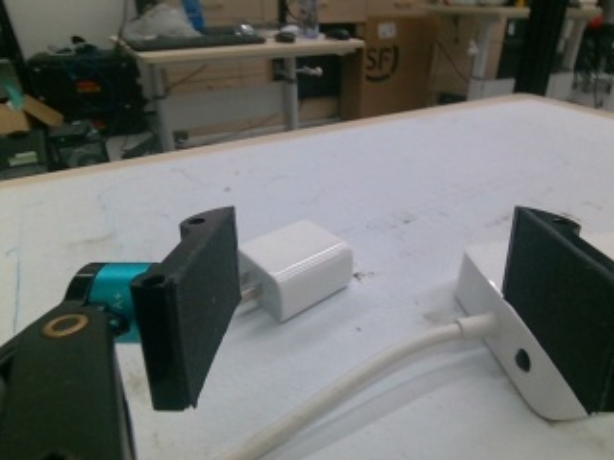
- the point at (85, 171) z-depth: 0.39 m
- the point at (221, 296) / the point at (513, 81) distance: 2.63 m
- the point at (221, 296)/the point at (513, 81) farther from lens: the point at (513, 81)
